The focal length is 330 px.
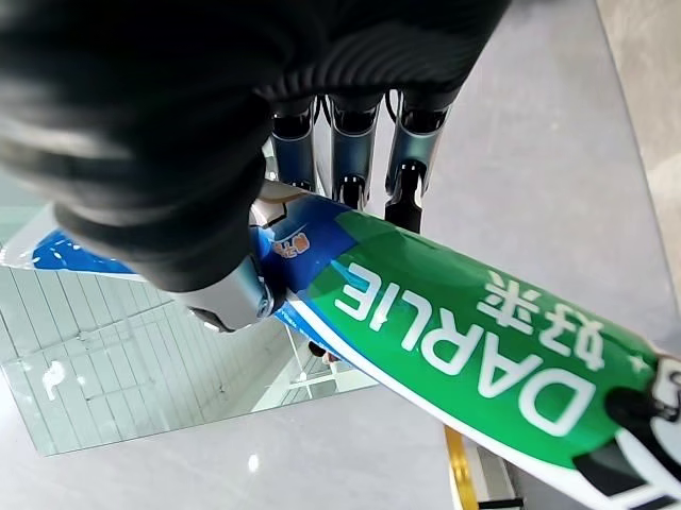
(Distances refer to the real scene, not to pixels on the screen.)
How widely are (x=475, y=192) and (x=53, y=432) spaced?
0.810 m

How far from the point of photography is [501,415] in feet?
0.278

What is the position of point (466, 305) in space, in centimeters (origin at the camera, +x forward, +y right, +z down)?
(9.7, 4.2, 0.9)

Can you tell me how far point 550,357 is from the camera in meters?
0.086

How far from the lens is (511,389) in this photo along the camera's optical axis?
3.36 inches

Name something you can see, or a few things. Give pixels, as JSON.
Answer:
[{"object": "toothpaste tube", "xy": [458, 340]}]

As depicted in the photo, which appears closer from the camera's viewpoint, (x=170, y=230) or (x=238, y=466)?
(x=170, y=230)

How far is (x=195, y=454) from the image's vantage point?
51.8 cm

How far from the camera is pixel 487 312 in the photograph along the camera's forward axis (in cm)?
9.5

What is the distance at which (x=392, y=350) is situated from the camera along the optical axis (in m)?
0.100

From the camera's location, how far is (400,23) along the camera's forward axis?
6.9cm

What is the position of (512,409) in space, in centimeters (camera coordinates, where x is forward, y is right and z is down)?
(8.4, 4.7, 3.4)

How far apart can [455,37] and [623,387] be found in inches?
3.51

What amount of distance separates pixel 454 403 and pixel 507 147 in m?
0.324

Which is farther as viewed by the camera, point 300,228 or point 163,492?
point 163,492

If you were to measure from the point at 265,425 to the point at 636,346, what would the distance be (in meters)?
0.464

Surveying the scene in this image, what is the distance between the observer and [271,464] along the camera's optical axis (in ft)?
1.553

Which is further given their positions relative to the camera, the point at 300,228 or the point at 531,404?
the point at 300,228
